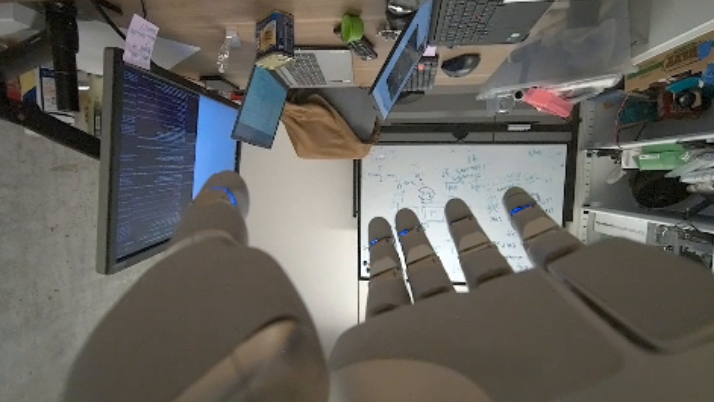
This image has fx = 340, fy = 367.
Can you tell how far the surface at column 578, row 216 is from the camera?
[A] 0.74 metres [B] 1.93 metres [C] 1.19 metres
B
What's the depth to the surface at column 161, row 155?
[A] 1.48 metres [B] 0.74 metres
B
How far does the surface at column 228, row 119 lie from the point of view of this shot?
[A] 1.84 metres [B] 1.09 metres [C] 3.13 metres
B
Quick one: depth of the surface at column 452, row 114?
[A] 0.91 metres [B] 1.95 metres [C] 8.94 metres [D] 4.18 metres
B
